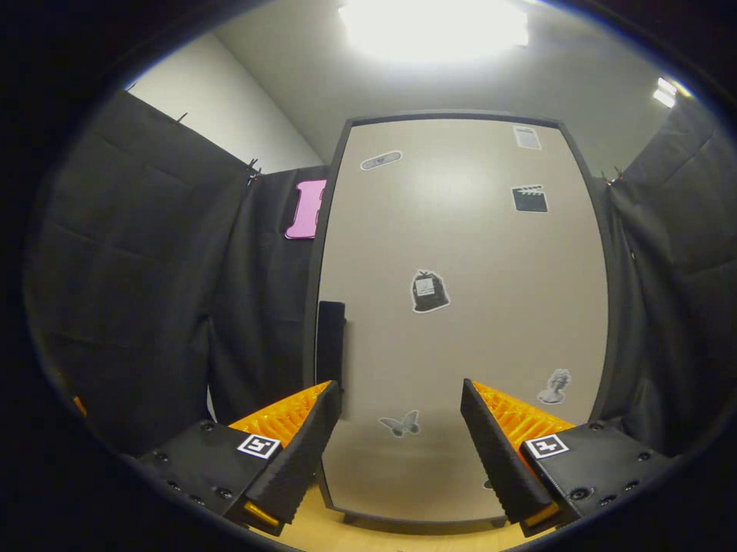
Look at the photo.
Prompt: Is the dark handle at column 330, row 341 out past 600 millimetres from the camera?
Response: Nope.

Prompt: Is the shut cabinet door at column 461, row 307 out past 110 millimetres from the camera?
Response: Yep.

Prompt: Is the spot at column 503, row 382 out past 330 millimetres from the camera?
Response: Nope.

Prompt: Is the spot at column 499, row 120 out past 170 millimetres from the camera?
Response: Yep.

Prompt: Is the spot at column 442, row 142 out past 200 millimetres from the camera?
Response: Yep.

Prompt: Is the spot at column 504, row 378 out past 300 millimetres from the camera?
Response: Nope.

